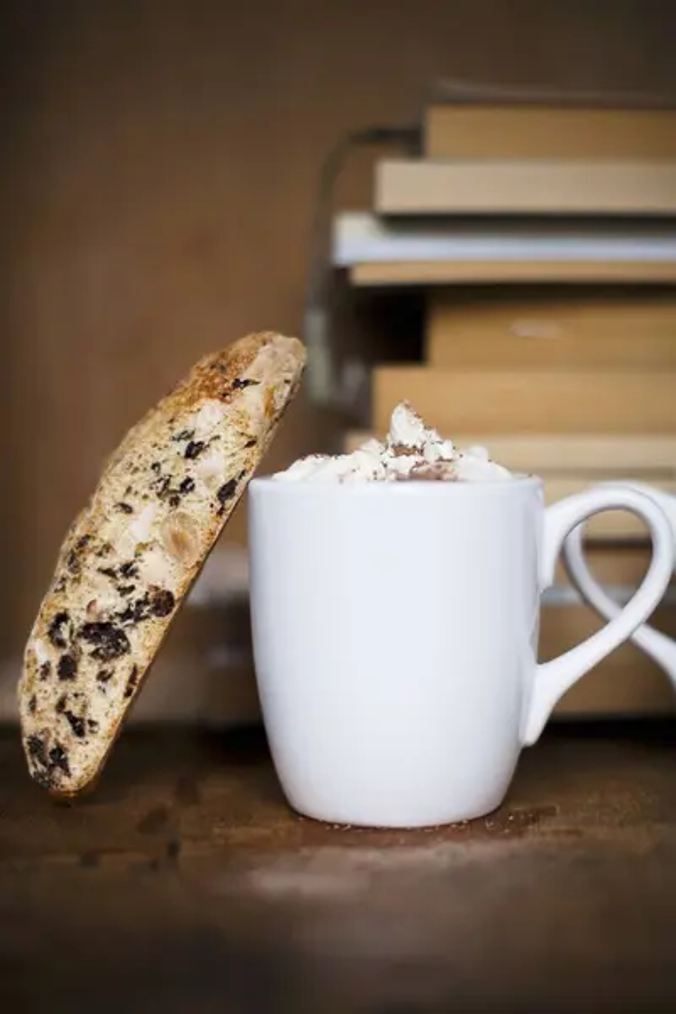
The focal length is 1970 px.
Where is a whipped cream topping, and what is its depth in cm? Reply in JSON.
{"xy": [401, 458], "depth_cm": 56.3}
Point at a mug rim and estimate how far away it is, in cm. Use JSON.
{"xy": [397, 485], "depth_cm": 54.5}
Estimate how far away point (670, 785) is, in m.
0.607
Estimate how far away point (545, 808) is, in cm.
58.2
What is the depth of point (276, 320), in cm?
74.7
